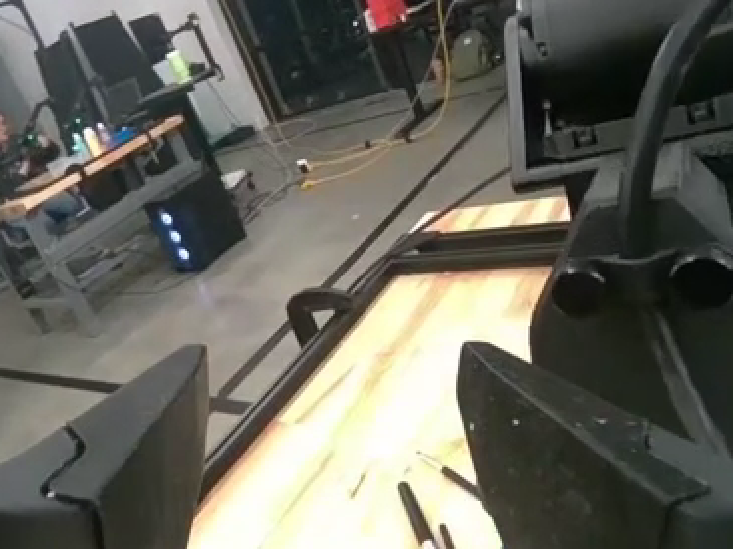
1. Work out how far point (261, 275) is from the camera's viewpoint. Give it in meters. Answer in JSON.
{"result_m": 3.49}
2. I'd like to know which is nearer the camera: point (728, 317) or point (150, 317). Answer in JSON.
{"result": "point (728, 317)"}
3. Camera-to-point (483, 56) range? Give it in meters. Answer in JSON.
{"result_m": 4.99}
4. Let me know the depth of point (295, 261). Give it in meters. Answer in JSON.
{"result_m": 3.52}
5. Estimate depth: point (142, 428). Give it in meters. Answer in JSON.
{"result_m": 0.07}
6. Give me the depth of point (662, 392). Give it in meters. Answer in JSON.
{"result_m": 0.16}
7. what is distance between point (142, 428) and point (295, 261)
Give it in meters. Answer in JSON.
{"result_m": 3.47}
